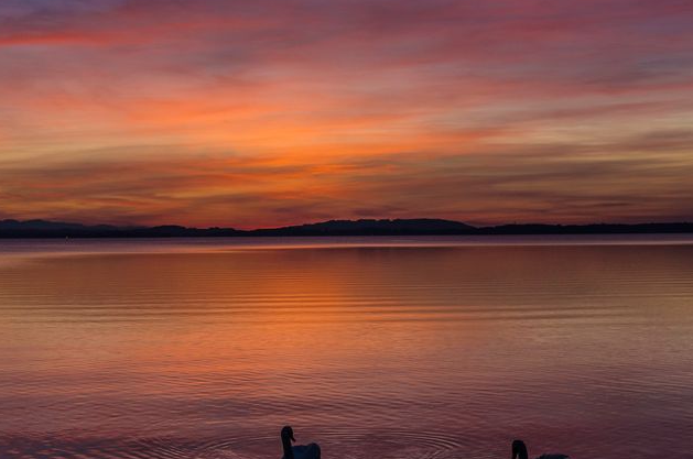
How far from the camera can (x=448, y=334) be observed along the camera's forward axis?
131ft

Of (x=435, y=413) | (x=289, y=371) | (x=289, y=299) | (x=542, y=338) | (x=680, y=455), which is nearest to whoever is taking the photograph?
(x=680, y=455)

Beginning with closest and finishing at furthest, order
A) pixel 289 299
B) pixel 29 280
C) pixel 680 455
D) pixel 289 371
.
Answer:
pixel 680 455 → pixel 289 371 → pixel 289 299 → pixel 29 280

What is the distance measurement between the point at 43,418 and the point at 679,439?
47.4 feet

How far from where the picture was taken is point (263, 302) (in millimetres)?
57433

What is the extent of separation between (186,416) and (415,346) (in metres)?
14.5

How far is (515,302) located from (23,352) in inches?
1189

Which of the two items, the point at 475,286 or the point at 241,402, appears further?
the point at 475,286

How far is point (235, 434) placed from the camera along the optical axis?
69.9ft

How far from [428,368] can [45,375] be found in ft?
38.9

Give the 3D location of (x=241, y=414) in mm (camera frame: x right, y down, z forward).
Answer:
(-2555, 4529, 23562)

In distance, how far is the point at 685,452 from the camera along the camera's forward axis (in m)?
20.0

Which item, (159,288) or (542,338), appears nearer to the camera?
(542,338)

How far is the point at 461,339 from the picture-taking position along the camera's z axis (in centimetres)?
3812

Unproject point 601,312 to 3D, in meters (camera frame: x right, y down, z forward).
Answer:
(12.68, 4.16, 49.57)

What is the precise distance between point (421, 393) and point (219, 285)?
4867 centimetres

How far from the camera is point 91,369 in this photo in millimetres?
30405

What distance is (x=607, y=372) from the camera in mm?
30467

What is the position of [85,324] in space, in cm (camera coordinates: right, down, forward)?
(-1192, 432, 4375)

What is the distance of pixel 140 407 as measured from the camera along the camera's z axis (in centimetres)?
2409

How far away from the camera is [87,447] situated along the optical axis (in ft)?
65.2

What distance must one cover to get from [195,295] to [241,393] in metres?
36.6
